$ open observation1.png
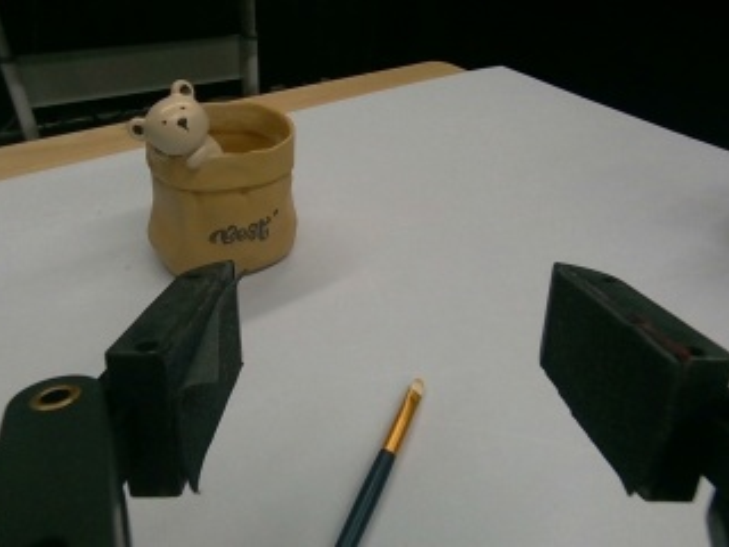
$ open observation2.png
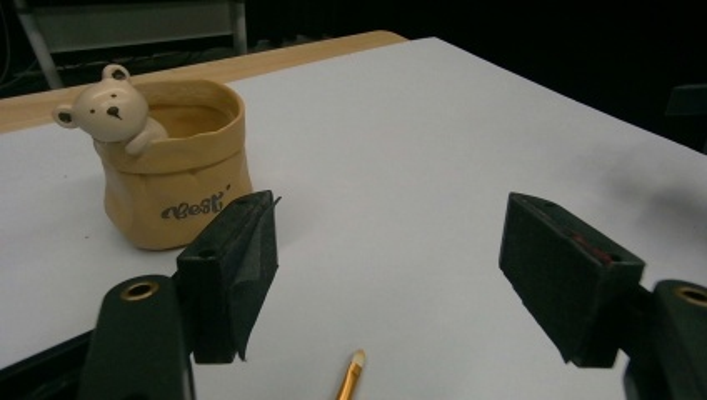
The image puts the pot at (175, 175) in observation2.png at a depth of 7.3 inches.
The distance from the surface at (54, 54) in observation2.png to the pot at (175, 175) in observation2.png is 63.2 inches.
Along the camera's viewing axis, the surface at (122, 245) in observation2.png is 8.5 inches out.
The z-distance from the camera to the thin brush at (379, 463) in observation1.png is 7.8 inches.
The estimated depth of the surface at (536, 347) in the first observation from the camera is 10.5 inches.
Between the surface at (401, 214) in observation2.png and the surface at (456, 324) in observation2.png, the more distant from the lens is the surface at (401, 214) in observation2.png.
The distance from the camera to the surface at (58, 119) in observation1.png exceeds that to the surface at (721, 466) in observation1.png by 70.5 inches.
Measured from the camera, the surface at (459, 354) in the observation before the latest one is 10.1 inches away.
